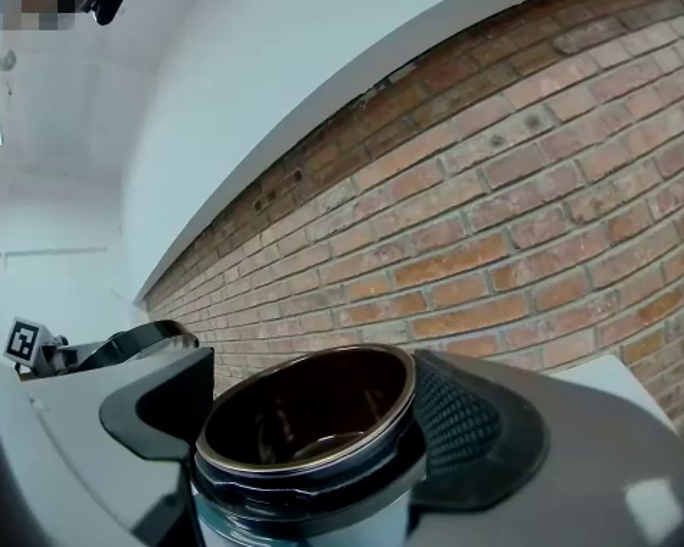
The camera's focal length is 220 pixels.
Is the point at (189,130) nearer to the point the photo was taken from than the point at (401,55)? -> no
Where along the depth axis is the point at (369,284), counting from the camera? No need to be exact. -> 51 cm
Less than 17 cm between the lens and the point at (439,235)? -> no
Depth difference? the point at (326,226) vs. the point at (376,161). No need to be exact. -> 9 cm
